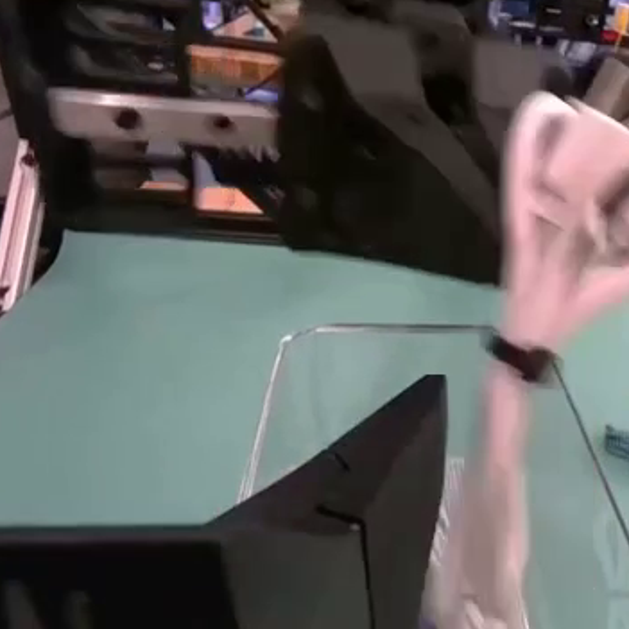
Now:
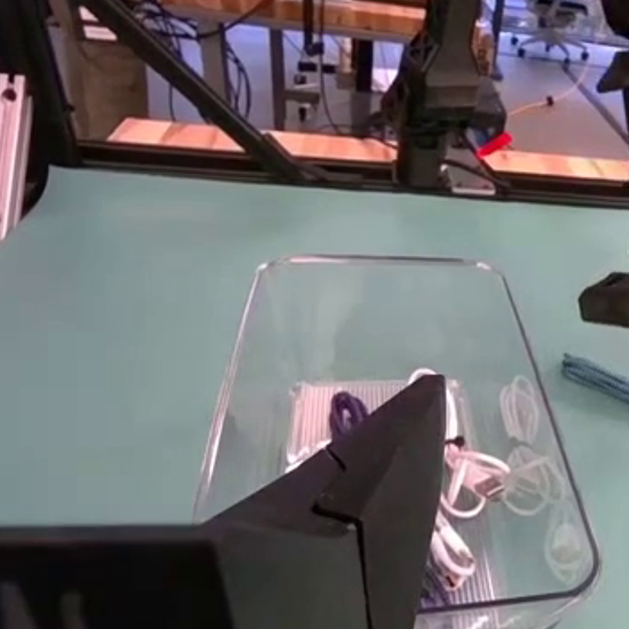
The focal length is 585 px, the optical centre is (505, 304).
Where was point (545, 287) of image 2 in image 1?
[578, 351]
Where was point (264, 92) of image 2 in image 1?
hidden
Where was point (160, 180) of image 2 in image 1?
[176, 243]
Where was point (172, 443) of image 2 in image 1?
hidden
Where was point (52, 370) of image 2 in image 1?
[55, 450]
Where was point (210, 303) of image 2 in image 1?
[226, 374]
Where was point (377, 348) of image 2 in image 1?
hidden
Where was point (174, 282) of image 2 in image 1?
[189, 351]
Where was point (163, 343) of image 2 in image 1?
[176, 418]
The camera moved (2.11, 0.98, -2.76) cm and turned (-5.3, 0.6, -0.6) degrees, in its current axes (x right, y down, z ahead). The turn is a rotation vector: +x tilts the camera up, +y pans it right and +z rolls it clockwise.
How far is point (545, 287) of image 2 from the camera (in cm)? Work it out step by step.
Same point in image 1: (578, 351)
Lens distortion: small
With the camera's turn undone = (578, 351) rotated by (5.3, -0.6, 0.6) degrees = (571, 297)
Disparity in x = 571 − 545 = 26 px
Pixels from centre = 571 − 505 = 66 px
Depth = (focal length × move right − pixels from centre × move ahead) ÷ disparity = (585 × 2.11 − 66 × (-2.76)) ÷ 26 = (1234.35 − (-182.16)) ÷ 26 = 1416.51 ÷ 26 = 54.5 cm
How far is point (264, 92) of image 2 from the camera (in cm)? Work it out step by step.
Same point in image 1: hidden, so can't triangulate
Depth by eye ≈ 244.0 cm
